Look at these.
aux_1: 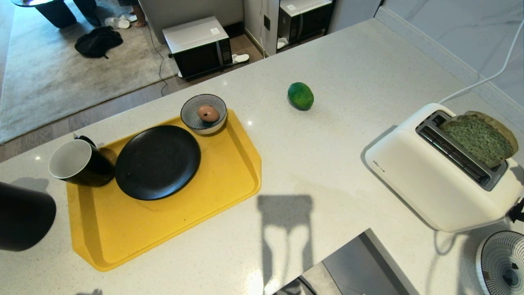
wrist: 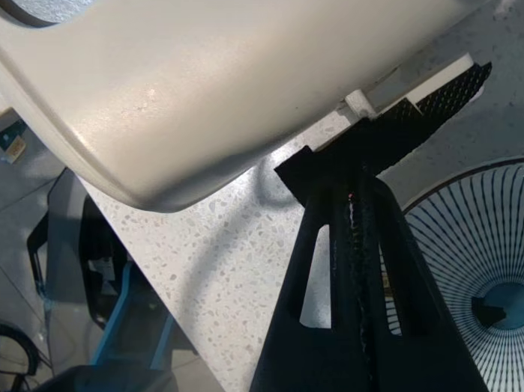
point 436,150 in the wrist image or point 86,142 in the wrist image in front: Point 86,142 in the wrist image
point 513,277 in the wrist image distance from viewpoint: 10.1 inches
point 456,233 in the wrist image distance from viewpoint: 9.9 inches
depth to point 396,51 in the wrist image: 4.1 inches
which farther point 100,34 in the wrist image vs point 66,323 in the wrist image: Point 66,323 in the wrist image
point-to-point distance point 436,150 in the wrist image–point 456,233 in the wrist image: 1.8 inches
